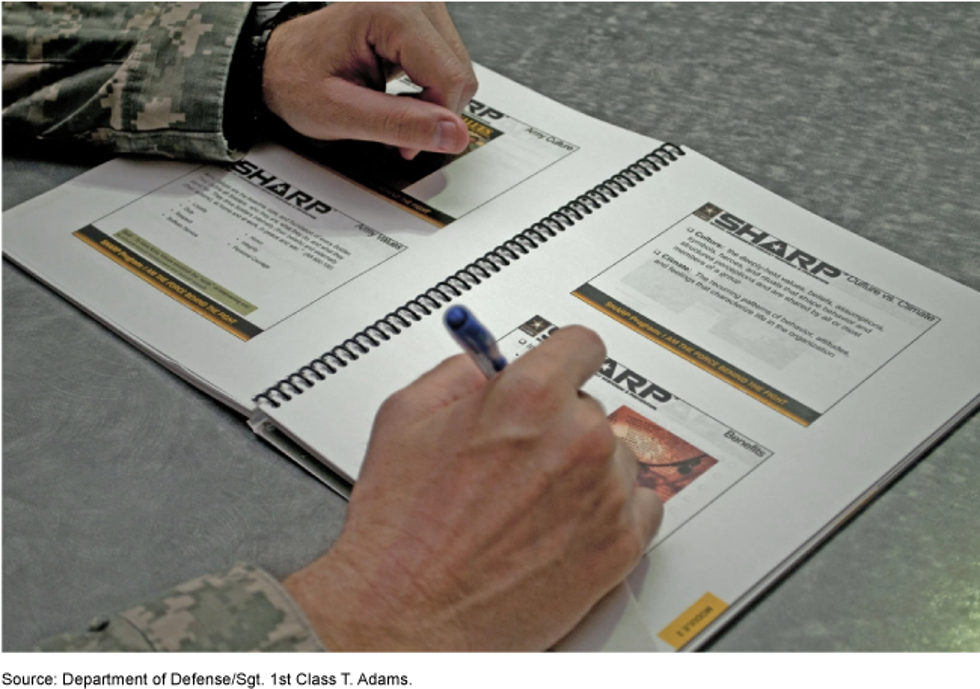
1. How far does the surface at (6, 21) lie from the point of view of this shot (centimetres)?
90.4 centimetres
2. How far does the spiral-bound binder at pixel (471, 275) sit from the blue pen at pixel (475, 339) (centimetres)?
17.0 centimetres
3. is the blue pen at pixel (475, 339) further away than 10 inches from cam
yes
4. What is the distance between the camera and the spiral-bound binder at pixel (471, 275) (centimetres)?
79.6 centimetres
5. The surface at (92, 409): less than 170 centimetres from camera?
yes
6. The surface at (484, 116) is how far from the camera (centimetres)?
92.1 centimetres
